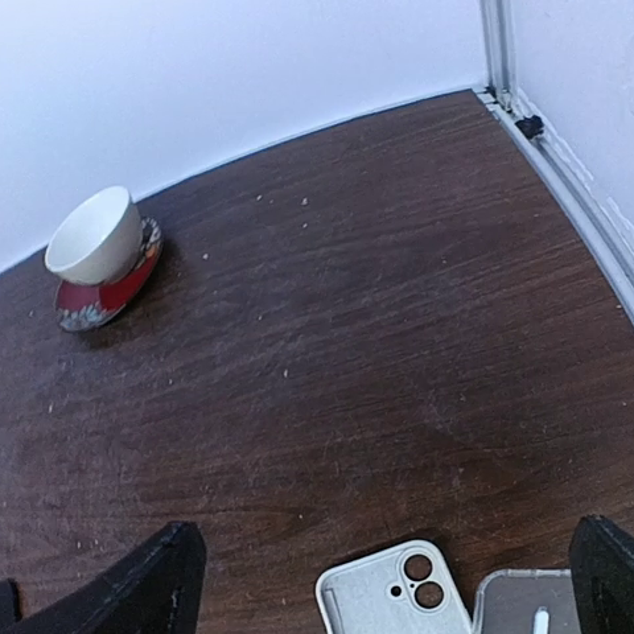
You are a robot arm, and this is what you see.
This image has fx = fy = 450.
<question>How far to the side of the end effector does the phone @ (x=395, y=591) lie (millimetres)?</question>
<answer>Right 7 mm.</answer>
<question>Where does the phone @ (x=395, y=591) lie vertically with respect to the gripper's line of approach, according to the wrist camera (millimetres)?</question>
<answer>Down 145 mm.</answer>
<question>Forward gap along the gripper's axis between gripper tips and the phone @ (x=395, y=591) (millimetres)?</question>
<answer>77 mm.</answer>
